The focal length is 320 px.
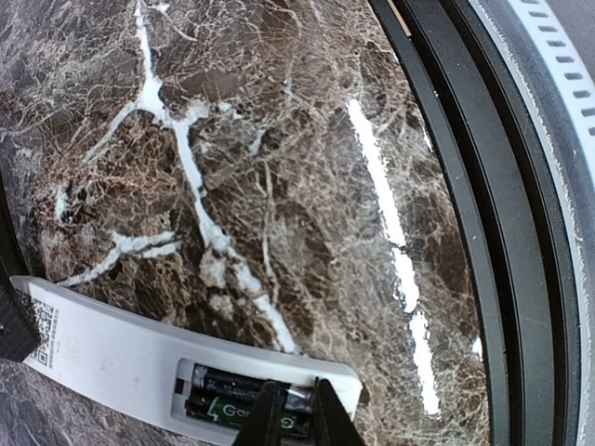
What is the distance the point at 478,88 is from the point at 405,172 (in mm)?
59

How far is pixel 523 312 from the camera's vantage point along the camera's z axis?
0.356 ft

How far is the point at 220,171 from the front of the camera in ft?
0.400

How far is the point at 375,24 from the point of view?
4.96 inches

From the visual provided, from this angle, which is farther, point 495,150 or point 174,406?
point 495,150

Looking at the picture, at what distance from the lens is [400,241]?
0.378 ft

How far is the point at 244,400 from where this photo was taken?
95mm

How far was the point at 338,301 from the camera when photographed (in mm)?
114

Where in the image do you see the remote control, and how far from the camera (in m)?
(101, 357), 0.094 m

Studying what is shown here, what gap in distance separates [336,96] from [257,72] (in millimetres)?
35

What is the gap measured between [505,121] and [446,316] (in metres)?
0.091

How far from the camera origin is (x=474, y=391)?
0.350 ft

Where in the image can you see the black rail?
(465, 232)

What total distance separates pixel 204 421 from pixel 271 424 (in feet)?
0.130

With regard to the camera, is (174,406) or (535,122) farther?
(535,122)

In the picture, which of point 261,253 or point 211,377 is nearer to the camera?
point 211,377

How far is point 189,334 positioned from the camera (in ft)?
0.351

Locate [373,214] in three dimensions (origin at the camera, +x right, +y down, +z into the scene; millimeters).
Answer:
(31, -4, 117)

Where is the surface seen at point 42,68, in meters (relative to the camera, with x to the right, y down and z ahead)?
(-0.150, -0.094, 0.137)
